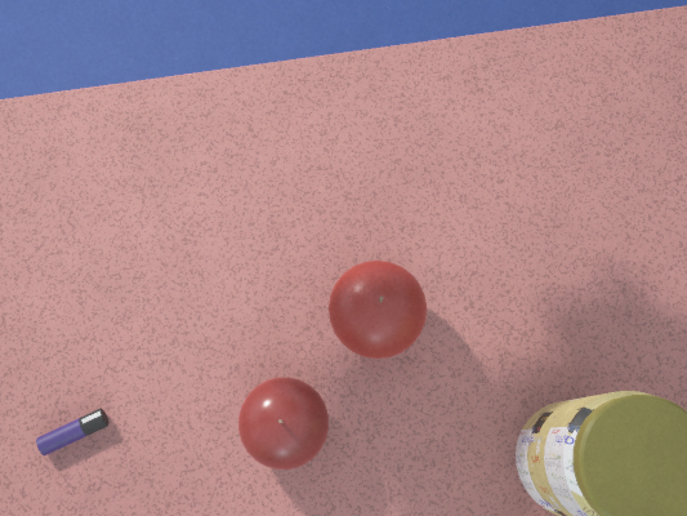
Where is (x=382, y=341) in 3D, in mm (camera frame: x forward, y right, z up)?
(513, 26, -57)

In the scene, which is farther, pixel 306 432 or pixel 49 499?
pixel 49 499

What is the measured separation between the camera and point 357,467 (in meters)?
0.546

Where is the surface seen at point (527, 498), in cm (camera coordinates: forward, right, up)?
(54.3, 13.3, -17.3)

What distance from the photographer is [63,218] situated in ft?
1.926

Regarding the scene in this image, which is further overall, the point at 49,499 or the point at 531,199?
the point at 531,199

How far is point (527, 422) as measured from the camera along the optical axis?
545mm

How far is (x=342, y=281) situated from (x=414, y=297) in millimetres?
52

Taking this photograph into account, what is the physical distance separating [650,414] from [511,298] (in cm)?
17.1

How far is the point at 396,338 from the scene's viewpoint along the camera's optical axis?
0.514 meters

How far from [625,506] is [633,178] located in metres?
0.287

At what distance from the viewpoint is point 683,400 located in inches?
22.14

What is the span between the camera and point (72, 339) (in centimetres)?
56.4

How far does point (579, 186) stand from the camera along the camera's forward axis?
601mm

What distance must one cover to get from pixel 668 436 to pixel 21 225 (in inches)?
18.93

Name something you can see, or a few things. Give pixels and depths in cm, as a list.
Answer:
- jar (619, 463): 41.5 cm
- battery (72, 431): 53.4 cm

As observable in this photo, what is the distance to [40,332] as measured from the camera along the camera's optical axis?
0.565 metres

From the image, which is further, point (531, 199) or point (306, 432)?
point (531, 199)
